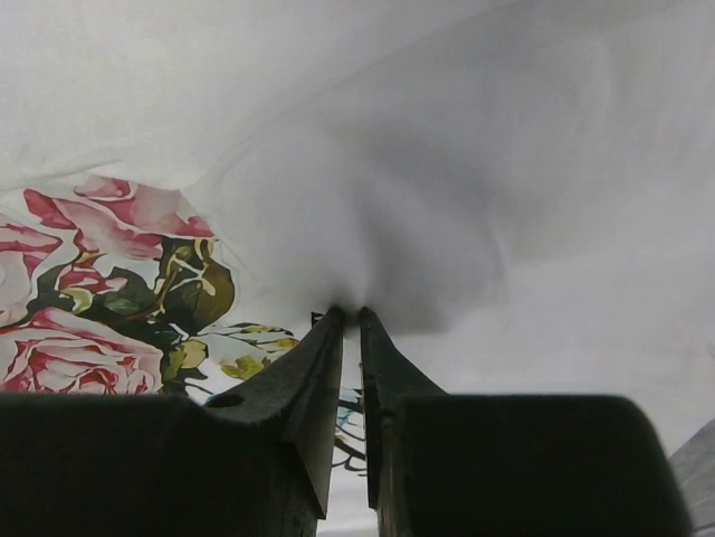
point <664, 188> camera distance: 15.2 cm
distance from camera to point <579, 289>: 17.0 cm
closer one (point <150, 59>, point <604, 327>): point <150, 59>
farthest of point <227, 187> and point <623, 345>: point <623, 345>
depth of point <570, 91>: 12.4 cm
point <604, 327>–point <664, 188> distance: 6.4 cm
